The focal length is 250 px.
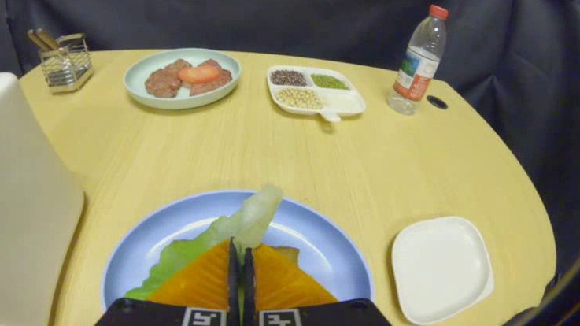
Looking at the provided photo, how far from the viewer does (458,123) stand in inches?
18.63

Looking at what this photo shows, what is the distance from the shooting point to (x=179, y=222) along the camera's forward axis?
0.656ft

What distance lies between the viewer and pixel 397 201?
0.285 meters

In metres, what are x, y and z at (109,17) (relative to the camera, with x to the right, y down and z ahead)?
(-0.481, -0.446, 0.444)

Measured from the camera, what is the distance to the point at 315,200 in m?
0.269

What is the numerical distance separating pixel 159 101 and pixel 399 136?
1.222ft

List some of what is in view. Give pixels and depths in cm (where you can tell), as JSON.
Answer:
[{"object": "blue plate", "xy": [326, 250], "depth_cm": 20.4}, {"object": "red slice", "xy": [200, 72], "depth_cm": 38.3}, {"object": "white divided dish", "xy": [347, 104], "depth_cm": 40.9}, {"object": "pale green plate", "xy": [142, 72], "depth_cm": 37.6}, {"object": "white square tray", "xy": [441, 268]}, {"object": "leafy greens", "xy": [244, 225]}]

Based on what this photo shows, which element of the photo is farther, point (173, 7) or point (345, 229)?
point (173, 7)

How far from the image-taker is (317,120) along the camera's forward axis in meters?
0.377

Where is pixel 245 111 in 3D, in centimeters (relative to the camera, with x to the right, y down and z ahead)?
(-6.4, -8.7, 36.2)

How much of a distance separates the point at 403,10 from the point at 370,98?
443 mm

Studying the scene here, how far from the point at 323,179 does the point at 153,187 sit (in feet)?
0.619

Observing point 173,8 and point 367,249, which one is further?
point 173,8

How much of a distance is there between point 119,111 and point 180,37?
399mm

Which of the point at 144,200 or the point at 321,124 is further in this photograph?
the point at 321,124

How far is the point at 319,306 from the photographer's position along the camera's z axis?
0.245 ft

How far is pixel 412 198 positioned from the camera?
293mm

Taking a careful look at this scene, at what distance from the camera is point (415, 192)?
0.301 metres
